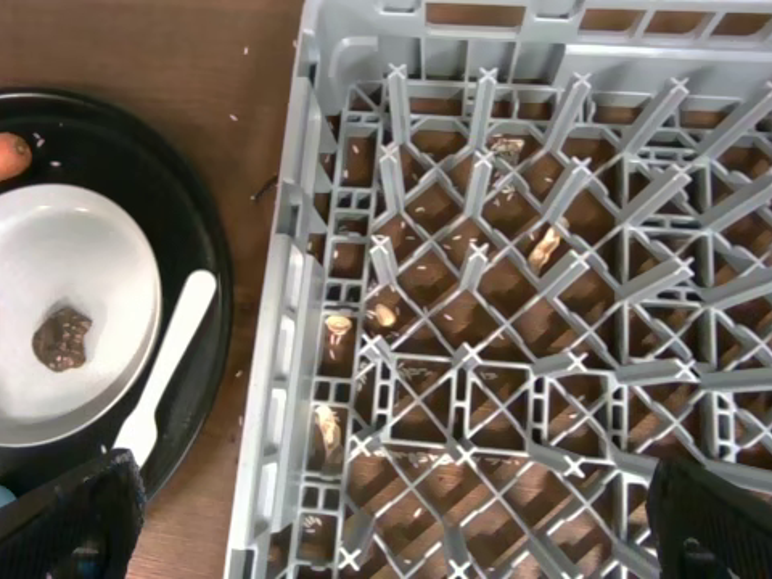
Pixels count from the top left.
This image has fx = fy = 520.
**Question:** The food scrap: how far in front of the fingers, along the direction the hand points in centimeters?
**Answer:** 24.1

**Question:** The food scrap: left or right of the hand?
**Answer:** left

